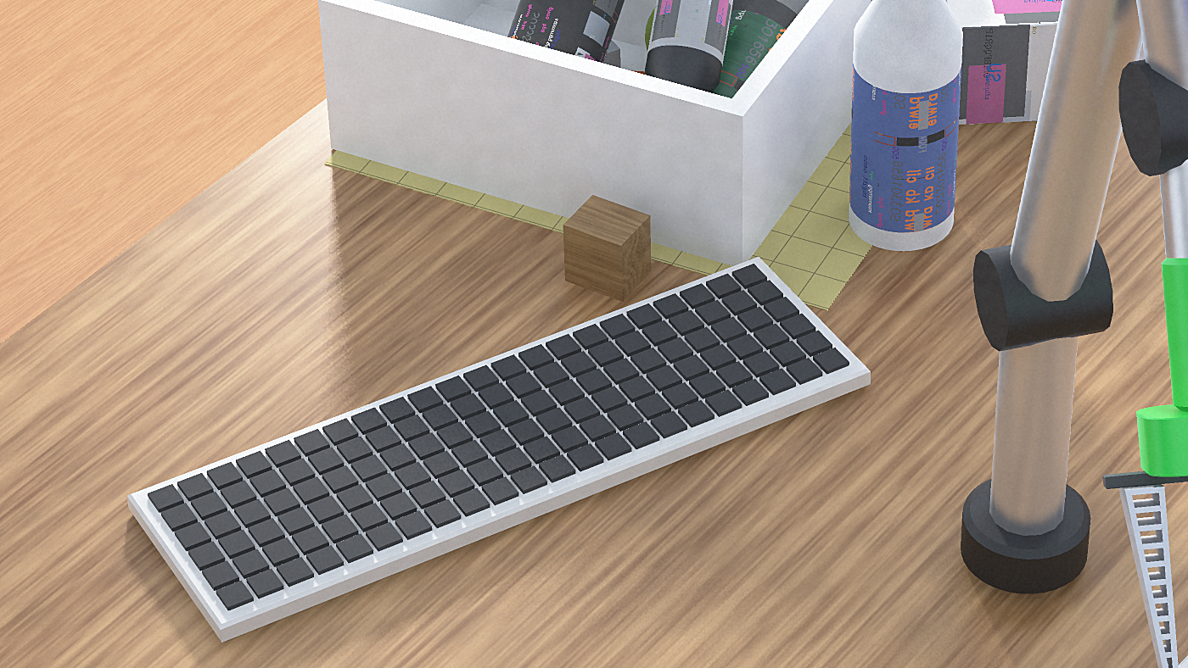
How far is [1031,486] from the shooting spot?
203.6 centimetres

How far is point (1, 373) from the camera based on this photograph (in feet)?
7.363

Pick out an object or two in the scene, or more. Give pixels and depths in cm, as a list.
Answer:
- keyboard (491, 446): 215.5 cm
- block (607, 247): 226.2 cm

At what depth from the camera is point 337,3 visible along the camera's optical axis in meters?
2.330

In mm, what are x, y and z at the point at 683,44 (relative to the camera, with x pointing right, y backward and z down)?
(56, -2286, -182)

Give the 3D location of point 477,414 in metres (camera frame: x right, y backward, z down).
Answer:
(-0.070, -2.177, 0.048)

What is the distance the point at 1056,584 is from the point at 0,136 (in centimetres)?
196.3

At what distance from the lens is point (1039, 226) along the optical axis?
1.902 metres

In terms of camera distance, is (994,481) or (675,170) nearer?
(994,481)

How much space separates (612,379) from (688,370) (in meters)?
0.047

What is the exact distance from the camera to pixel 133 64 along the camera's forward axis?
12.736 feet

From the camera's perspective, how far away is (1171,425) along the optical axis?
1.737 meters

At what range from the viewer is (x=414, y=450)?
84.86 inches

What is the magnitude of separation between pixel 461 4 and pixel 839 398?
463 millimetres

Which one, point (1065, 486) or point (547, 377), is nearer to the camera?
point (1065, 486)

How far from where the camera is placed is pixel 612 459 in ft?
7.047

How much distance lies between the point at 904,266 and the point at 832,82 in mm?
141
